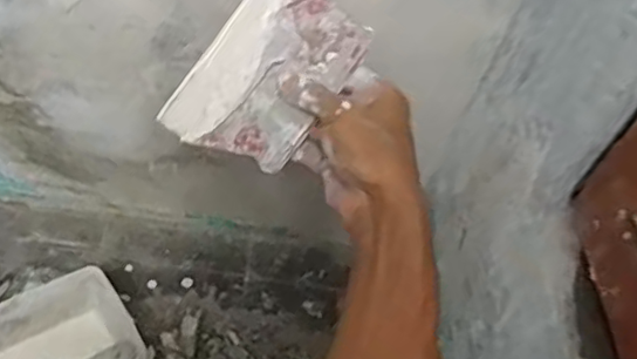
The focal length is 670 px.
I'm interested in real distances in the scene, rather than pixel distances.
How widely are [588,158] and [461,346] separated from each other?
311 mm

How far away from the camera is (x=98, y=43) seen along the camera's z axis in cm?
86.6

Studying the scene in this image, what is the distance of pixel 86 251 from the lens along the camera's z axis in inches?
43.15

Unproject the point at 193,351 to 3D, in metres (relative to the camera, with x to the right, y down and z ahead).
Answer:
(-0.194, 0.261, 1.010)

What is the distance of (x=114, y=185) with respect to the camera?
3.550 feet

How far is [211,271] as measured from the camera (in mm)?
1120

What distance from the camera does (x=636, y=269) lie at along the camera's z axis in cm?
54.7

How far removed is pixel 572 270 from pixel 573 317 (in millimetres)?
40

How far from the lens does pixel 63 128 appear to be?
983mm

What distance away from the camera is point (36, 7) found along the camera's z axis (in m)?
0.817

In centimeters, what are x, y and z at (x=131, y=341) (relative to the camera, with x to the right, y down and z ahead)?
(-26.6, 22.9, 91.7)

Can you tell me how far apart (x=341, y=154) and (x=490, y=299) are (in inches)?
15.97

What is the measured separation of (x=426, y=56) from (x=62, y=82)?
500 mm

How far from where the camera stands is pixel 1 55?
2.864ft

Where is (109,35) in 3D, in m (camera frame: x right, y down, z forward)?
(-0.280, -0.192, 0.857)

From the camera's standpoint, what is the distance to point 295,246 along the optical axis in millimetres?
1181
